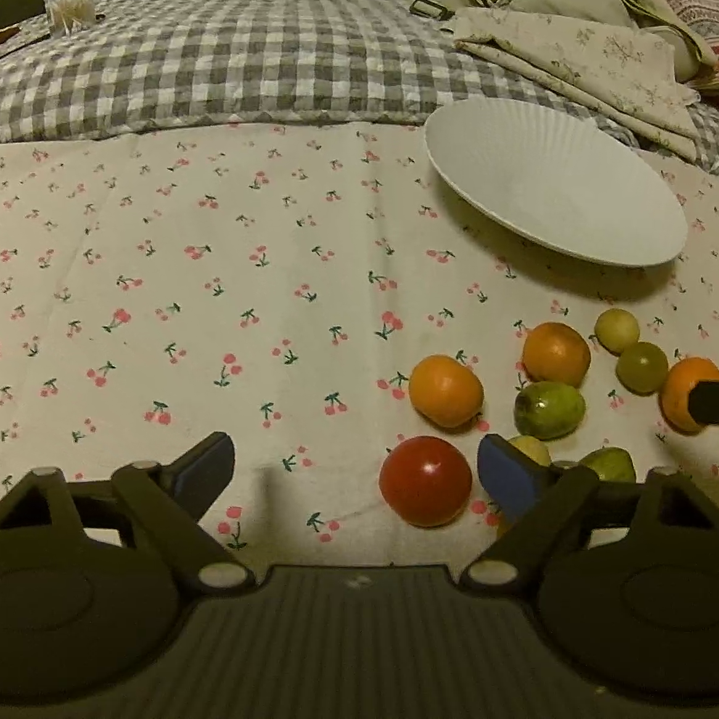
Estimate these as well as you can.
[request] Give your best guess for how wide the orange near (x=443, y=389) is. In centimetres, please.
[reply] 4 centimeters
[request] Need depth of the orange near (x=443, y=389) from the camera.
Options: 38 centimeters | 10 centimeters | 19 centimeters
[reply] 19 centimeters
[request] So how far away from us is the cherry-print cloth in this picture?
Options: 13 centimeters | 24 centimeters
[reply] 24 centimeters
